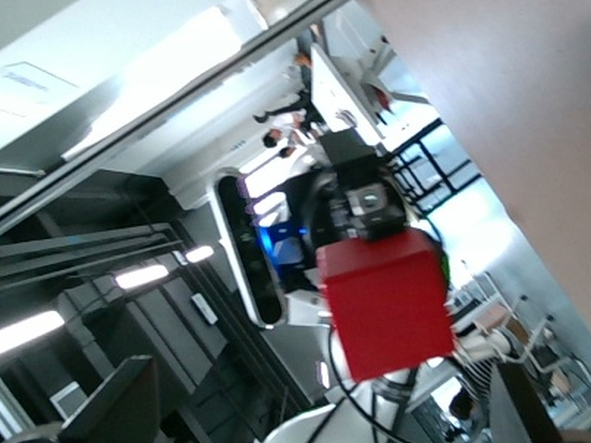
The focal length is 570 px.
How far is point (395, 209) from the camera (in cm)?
32.8
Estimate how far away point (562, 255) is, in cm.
113.0
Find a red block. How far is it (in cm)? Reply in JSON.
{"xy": [384, 283], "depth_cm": 28.3}
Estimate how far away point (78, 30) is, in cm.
270.0
